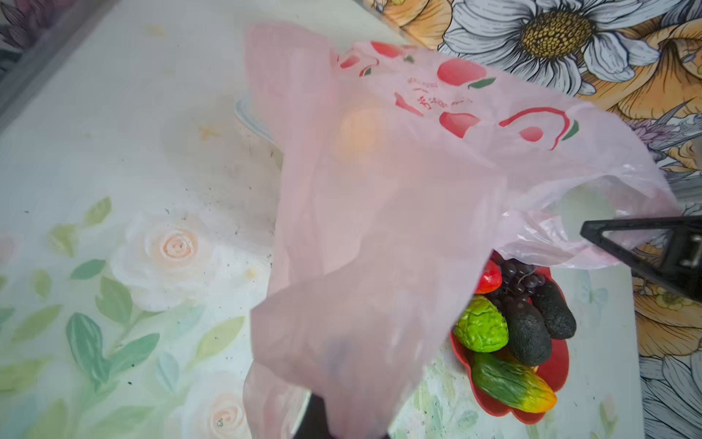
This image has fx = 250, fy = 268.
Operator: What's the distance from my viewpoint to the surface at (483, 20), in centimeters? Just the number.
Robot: 44.6
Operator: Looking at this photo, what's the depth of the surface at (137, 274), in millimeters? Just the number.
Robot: 255
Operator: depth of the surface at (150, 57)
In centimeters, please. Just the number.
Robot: 30.1
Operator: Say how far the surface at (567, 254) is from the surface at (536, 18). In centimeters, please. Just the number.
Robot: 40.5
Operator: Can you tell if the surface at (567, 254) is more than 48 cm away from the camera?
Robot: No
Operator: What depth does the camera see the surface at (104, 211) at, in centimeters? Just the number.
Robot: 25.6
